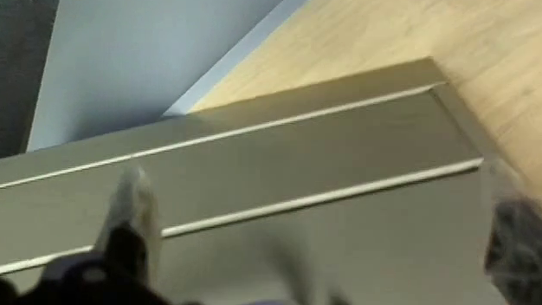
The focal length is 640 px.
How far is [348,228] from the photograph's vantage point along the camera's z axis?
40.0 centimetres

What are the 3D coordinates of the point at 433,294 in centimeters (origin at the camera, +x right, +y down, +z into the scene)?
(8.6, 7.7, 35.6)

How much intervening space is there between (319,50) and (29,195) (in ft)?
0.839

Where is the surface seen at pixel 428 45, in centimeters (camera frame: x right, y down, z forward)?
(11.7, -8.1, 50.1)

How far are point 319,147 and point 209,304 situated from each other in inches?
5.76

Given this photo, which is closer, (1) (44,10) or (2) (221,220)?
(2) (221,220)

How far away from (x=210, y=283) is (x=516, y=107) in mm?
273

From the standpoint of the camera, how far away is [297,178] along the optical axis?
438mm

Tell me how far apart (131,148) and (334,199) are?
0.580 feet

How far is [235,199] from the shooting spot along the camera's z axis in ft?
1.417

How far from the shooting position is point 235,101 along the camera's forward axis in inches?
21.59

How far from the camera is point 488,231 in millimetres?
381

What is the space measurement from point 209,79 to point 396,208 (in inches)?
8.48

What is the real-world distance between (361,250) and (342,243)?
0.012m

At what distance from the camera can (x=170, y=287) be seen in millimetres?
385

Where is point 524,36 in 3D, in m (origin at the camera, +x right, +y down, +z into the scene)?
(0.178, -0.082, 0.479)

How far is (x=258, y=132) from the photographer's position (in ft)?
1.606

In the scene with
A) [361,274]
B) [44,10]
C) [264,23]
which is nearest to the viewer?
[361,274]

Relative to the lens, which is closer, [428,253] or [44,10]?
[428,253]

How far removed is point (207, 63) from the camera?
1.847ft

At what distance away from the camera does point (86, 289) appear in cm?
10.7

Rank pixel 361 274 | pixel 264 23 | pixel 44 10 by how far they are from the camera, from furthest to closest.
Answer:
pixel 44 10
pixel 264 23
pixel 361 274
